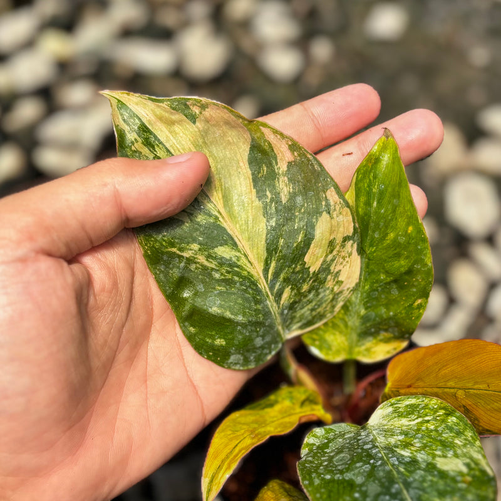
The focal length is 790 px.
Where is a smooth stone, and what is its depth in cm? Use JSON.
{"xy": [77, 127], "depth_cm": 46.4}
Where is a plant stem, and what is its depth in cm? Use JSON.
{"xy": [349, 377], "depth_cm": 34.7}
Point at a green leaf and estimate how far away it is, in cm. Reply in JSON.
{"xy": [242, 229], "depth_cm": 29.6}
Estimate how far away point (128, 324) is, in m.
0.317
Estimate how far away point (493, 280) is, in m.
0.423
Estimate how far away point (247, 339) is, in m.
0.312
